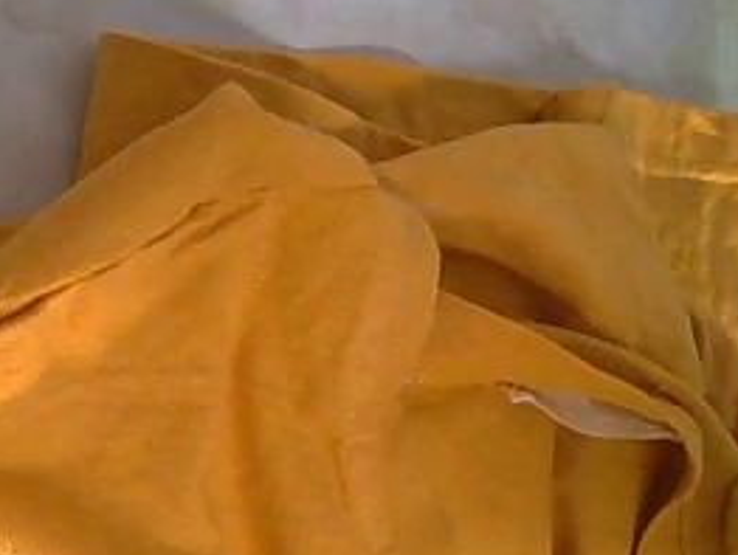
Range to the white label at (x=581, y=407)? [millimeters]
It's about 245 mm away.

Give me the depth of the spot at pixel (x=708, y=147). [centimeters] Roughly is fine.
Around 35 cm.

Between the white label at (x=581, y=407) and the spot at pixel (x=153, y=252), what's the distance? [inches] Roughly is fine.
That's roughly 4 in.

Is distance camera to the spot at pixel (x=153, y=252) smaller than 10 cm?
no

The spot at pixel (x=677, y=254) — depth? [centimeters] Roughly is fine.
Around 34 cm.

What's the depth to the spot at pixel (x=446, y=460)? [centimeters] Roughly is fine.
It's 23 cm away.

